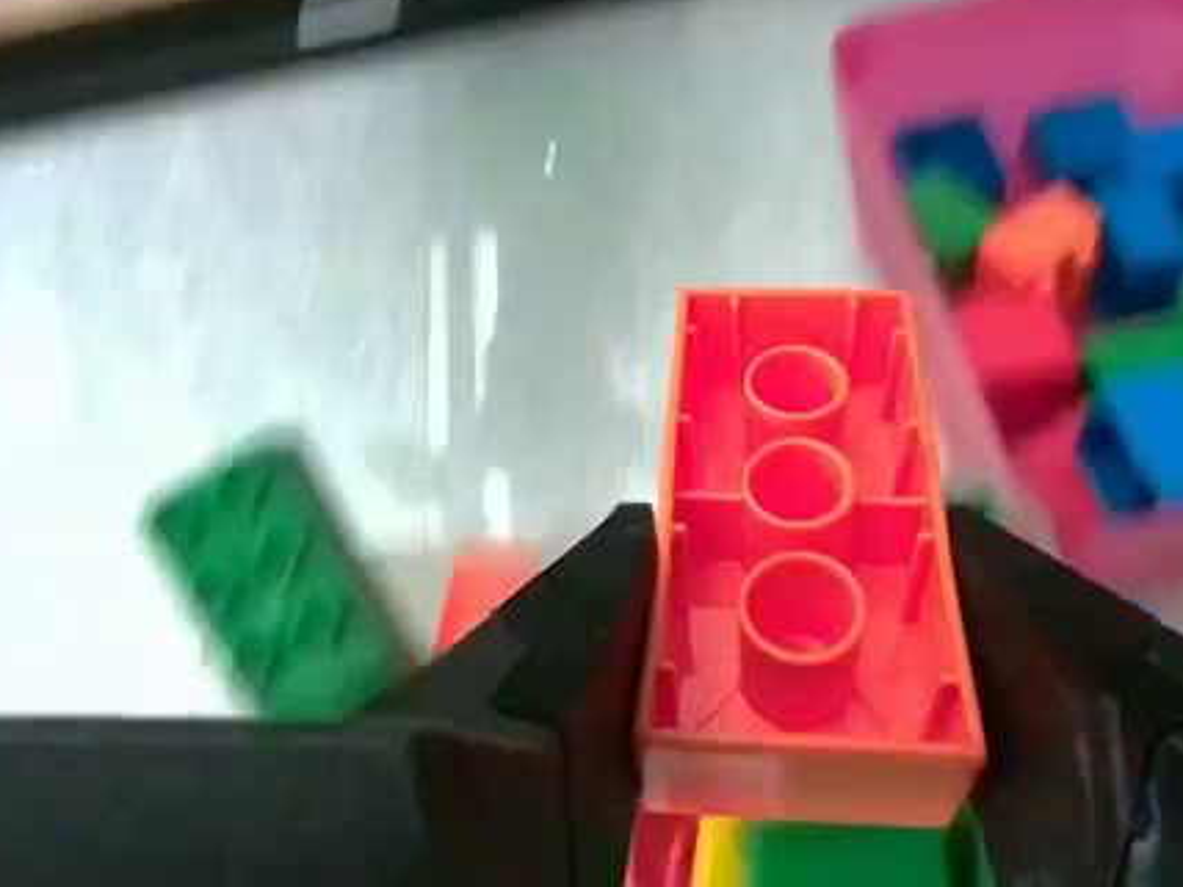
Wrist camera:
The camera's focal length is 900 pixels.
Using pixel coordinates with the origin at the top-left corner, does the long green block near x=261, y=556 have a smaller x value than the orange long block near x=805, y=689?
Yes.
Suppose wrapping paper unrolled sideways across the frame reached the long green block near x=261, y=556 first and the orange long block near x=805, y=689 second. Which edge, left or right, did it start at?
Left.
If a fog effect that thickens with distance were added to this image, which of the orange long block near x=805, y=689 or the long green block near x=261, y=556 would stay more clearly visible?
The orange long block.
